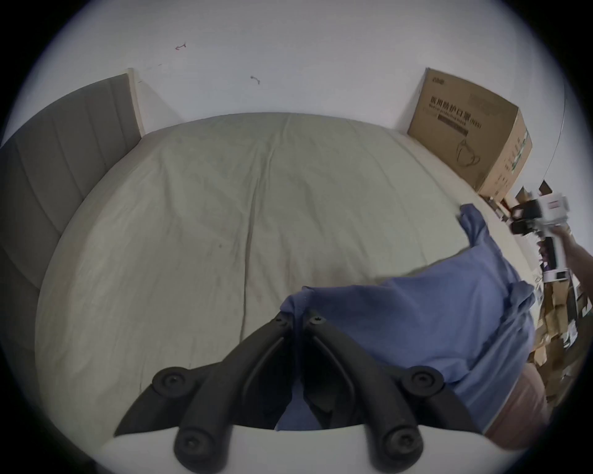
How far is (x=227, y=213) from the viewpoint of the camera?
9.30 inches

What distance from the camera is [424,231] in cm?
25.9

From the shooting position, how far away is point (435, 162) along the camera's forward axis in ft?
1.854

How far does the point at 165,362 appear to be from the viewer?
0.361 feet

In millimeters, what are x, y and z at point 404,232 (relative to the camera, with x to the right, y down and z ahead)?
(175, -9, 250)

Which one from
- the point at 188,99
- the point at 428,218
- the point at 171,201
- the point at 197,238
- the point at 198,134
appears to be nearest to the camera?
the point at 197,238

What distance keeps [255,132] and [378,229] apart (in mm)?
445

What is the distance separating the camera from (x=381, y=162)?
413 mm

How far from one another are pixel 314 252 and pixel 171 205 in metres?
0.238

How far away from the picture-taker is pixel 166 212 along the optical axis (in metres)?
0.228

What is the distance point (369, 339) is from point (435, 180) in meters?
0.542

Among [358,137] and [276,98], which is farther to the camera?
[276,98]

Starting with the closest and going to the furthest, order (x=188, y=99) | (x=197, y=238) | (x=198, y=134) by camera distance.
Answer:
(x=197, y=238) < (x=198, y=134) < (x=188, y=99)

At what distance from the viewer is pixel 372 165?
39.1 centimetres

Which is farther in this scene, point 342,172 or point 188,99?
point 188,99

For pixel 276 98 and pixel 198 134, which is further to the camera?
pixel 276 98

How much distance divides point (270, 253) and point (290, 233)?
0.039 metres

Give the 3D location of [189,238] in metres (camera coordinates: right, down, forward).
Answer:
(-0.140, 0.001, 0.203)

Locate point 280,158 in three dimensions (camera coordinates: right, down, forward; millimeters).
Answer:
(-34, -171, 353)

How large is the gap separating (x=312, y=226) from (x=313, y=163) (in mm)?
187

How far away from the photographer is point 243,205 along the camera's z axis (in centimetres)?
24.9

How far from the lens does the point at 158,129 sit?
57.4cm

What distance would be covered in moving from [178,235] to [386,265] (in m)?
0.280
